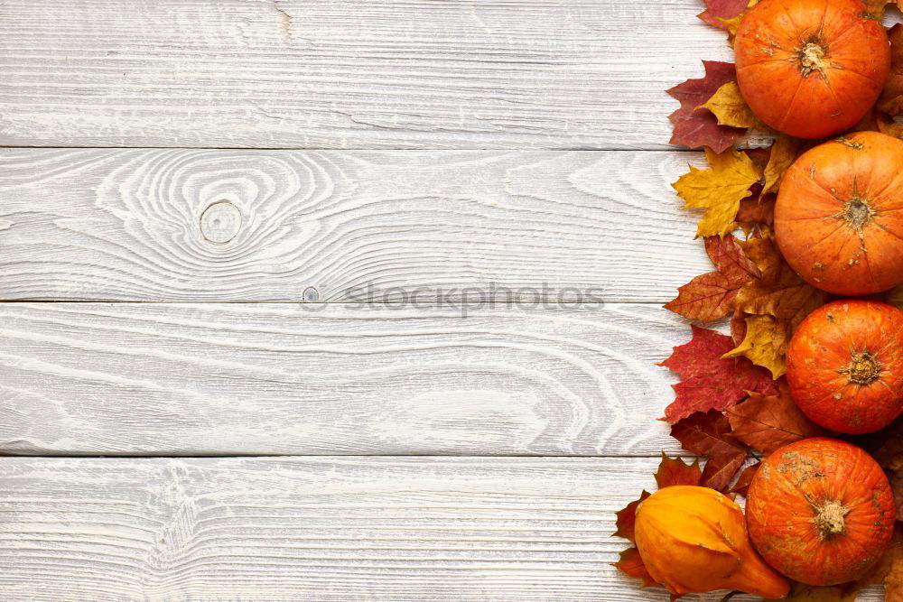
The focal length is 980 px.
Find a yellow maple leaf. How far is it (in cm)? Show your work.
Pixel: (718, 189)
Opposite edges: (696, 236), (741, 151)
Size in the image = sqrt((741 - 696)^2 + (236 - 151)^2) = 96 px
Real size ≈ 8.5 cm
Depth = focal length * real size / size in the image = 980 * 8.5 / 96 = 86.8 cm
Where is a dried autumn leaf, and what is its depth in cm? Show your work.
Pixel: (712, 375)
Opposite edges: (659, 365), (768, 372)
Size in the image = sqrt((768 - 659)^2 + (372 - 365)^2) = 109 px
Real size ≈ 9.5 cm
Depth = focal length * real size / size in the image = 980 * 9.5 / 109 = 85.4 cm
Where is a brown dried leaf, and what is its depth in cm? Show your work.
Pixel: (770, 421)
Opposite edges: (728, 419), (823, 430)
Size in the image = sqrt((823 - 728)^2 + (430 - 419)^2) = 96 px
Real size ≈ 8.3 cm
Depth = focal length * real size / size in the image = 980 * 8.3 / 96 = 84.7 cm
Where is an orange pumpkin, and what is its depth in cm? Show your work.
Pixel: (820, 511)
Opposite edges: (758, 471), (883, 551)
Size in the image = sqrt((883 - 758)^2 + (551 - 471)^2) = 148 px
Real size ≈ 11.9 cm
Depth = focal length * real size / size in the image = 980 * 11.9 / 148 = 78.8 cm
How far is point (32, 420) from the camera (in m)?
0.877
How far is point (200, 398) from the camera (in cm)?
87.5
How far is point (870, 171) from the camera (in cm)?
78.5
